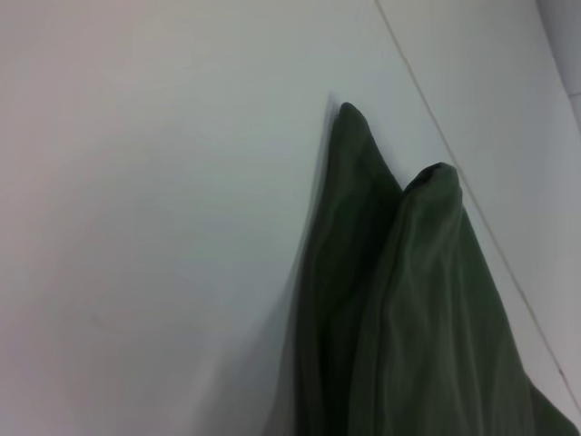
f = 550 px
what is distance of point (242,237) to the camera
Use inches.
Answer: Approx. 7.6 inches
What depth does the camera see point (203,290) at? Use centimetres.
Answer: Approx. 17.3 centimetres
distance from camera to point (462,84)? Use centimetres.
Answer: Approx. 43.7 centimetres
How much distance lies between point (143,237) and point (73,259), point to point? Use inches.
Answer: Approx. 0.9 inches
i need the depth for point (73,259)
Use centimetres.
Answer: Approx. 13.9 centimetres
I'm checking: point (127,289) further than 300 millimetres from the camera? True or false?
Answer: False
